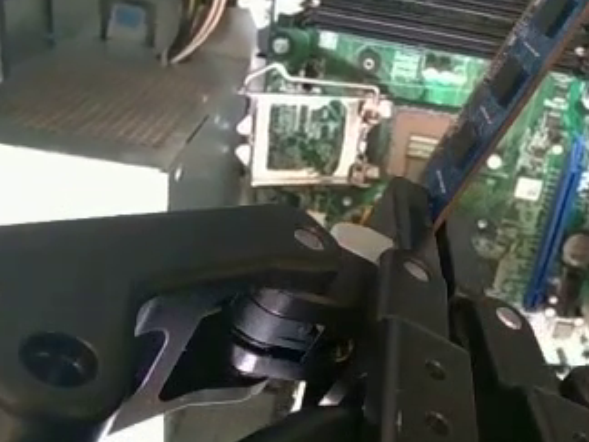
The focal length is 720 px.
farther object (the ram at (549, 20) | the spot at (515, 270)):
spot at (515, 270)
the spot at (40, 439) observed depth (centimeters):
6.8
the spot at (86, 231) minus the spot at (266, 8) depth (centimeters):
-26.0
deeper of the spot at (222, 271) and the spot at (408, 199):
spot at (408, 199)
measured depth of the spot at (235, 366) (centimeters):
10.8
